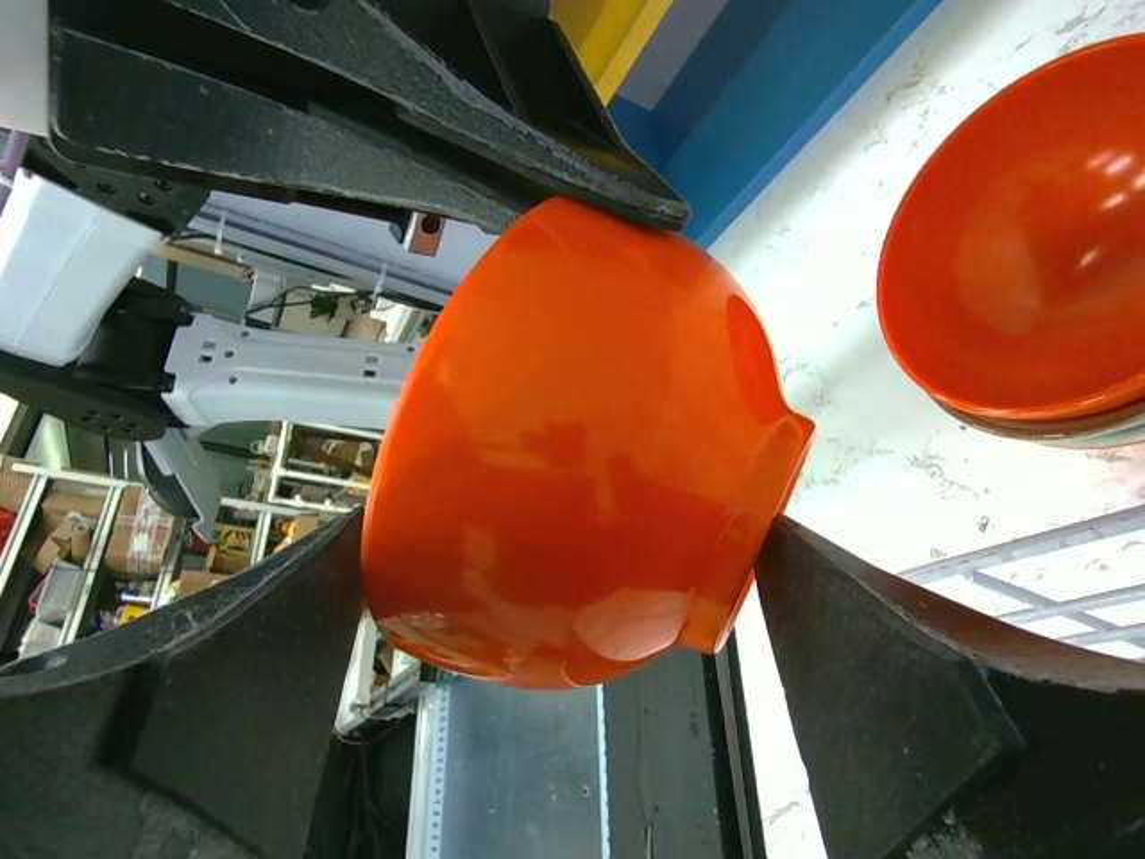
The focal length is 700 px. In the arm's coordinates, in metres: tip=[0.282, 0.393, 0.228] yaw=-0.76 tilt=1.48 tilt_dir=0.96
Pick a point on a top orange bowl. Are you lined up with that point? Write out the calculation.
Top orange bowl: pixel (1011, 269)
Spot straight below the gripper: (1095, 643)
Offset right in the picture ≈ 0.047 m (as if seen from straight overhead; perspective puts the point's pixel left of the landing spot)
Offset up in the picture ≈ 0.105 m
Picture right, in the arm's axes = (cos(yaw), sin(yaw)) = (cos(-0.76), sin(-0.76)) = (0.725, -0.689)
Picture up, in the arm's axes = (-sin(yaw), cos(yaw)) = (0.689, 0.725)
Move = offset right * picture right + offset up * picture up = 0.047 * (0.725, -0.689) + 0.105 * (0.689, 0.725) = (0.106, 0.044) m
Goal = tip + move = (0.282, 0.393) + (0.106, 0.044) = (0.388, 0.437) m
Distance to move = sqrt(0.106^2 + 0.044^2) = 0.115 m
Lined up (within 0.02 m)? 0.115 >= 0.02, so no
